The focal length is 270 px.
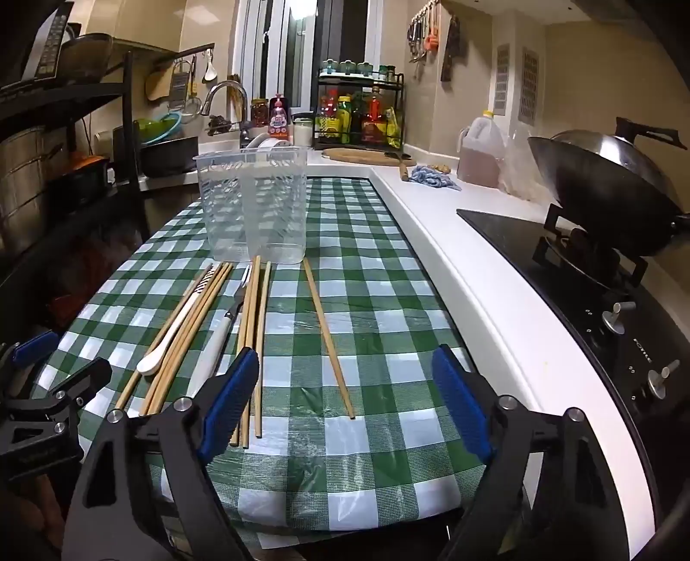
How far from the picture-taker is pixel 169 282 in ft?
0.991

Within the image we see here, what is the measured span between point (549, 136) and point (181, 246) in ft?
3.516

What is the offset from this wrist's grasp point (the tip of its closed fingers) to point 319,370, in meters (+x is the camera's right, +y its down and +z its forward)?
(-0.023, 0.038, 0.086)

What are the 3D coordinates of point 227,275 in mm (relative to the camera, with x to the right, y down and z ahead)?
(-152, -9, 319)

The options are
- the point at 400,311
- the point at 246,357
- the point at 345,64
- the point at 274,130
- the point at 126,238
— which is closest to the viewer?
the point at 246,357

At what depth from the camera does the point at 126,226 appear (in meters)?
0.719

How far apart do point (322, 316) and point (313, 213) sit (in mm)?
305

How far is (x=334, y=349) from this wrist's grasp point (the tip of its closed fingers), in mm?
106

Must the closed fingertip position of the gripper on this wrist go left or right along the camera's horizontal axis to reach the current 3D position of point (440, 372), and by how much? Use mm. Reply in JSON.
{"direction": "right", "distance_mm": 40}

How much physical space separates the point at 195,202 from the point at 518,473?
0.738m

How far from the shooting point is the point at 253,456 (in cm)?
14.6

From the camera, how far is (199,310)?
0.259 m

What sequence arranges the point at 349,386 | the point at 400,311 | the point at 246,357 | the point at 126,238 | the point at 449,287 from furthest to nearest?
the point at 126,238
the point at 400,311
the point at 449,287
the point at 349,386
the point at 246,357

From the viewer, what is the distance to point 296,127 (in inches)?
42.57

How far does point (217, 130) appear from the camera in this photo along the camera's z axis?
961mm

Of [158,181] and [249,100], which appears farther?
[249,100]

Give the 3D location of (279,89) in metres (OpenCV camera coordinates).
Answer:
(-0.344, -1.014, 1.097)

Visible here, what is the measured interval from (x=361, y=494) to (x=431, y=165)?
37.01 inches

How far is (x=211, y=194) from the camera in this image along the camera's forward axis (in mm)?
301

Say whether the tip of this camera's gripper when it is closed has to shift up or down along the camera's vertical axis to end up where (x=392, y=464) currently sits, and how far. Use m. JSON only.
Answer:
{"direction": "down", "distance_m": 0.088}

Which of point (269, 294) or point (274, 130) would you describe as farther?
point (274, 130)

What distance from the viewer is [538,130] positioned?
619 mm

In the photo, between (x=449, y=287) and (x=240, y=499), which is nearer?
(x=240, y=499)

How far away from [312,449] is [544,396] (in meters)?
0.164

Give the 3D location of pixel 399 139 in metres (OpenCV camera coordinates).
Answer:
(0.245, -0.638, 1.042)

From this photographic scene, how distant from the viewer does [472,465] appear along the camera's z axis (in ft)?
0.465

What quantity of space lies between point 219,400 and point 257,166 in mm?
279
